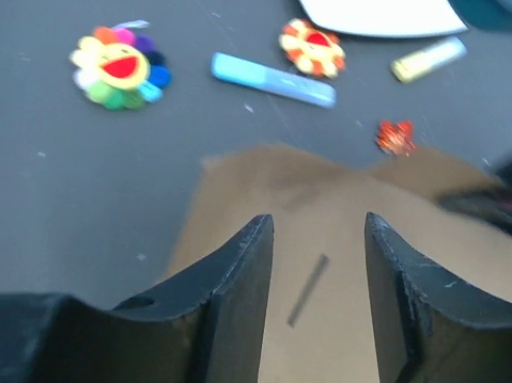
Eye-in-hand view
Input: From where this photo was taken, how far away is the smiling flower toy seen at (122, 74), in centimetres?
Output: Approximately 33.3 centimetres
Input: Could you tell me whether the smiling flower toy seen at (122, 74) would fit into a gap 10 centimetres wide? Yes or no?
Output: Yes
Input: The cardboard seen at (320, 360) is how far from the camera, in centimetres?
Output: Approximately 31.1 centimetres
